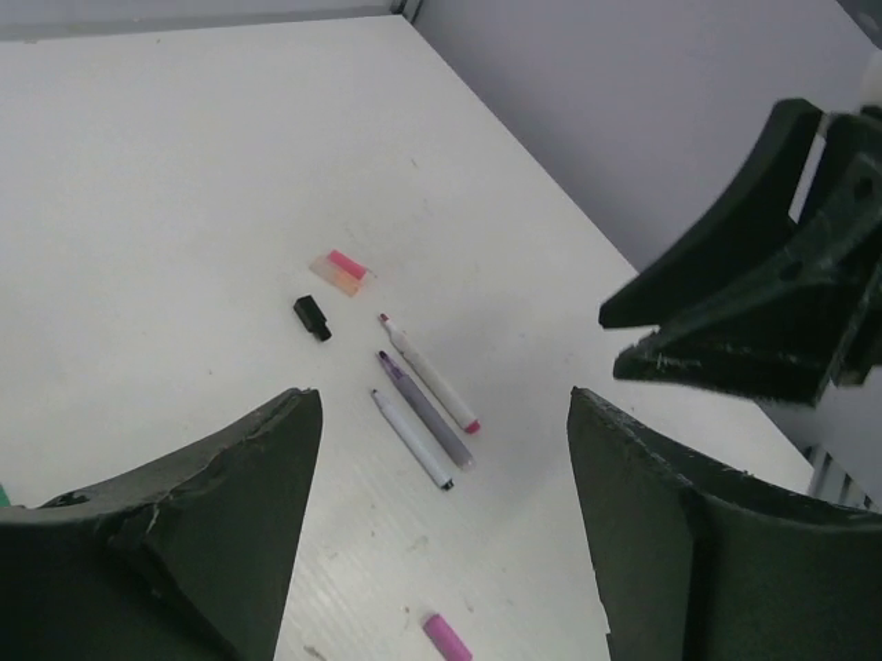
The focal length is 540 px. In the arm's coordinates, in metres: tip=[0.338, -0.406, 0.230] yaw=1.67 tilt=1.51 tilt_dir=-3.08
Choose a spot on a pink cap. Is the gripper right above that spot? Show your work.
Pink cap: at (436, 627)
Going straight down, the gripper lands at: (280, 559)
Offset right in the picture: about 0.095 m
Offset up in the picture: about -0.028 m
Picture right, in the arm's axes = (cos(yaw), sin(yaw)) = (cos(1.67), sin(1.67)) = (-0.099, 0.995)
Picture up, in the arm's axes = (-sin(yaw), cos(yaw)) = (-0.995, -0.099)
Move = offset right * picture right + offset up * picture up = 0.095 * (-0.099, 0.995) + (-0.028) * (-0.995, -0.099) = (0.018, 0.097) m
Target = tip + move = (0.338, -0.406) + (0.018, 0.097) = (0.356, -0.309) m
Distance to move = sqrt(0.018^2 + 0.097^2) = 0.099 m
Lined up (within 0.02 m)? 0.099 >= 0.02, so no
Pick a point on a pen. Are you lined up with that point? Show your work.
Pen: at (455, 448)
Going straight down, the gripper lands at: (280, 559)
Offset right in the picture: about 0.105 m
Offset up in the picture: about 0.085 m
Picture right, in the arm's axes = (cos(yaw), sin(yaw)) = (cos(1.67), sin(1.67)) = (-0.099, 0.995)
Picture up, in the arm's axes = (-sin(yaw), cos(yaw)) = (-0.995, -0.099)
Move = offset right * picture right + offset up * picture up = 0.105 * (-0.099, 0.995) + 0.085 * (-0.995, -0.099) = (-0.095, 0.096) m
Target = tip + move = (0.338, -0.406) + (-0.095, 0.096) = (0.243, -0.310) m
Distance to move = sqrt((-0.095)^2 + 0.096^2) = 0.135 m
Lined up (within 0.02 m)? 0.135 >= 0.02, so no
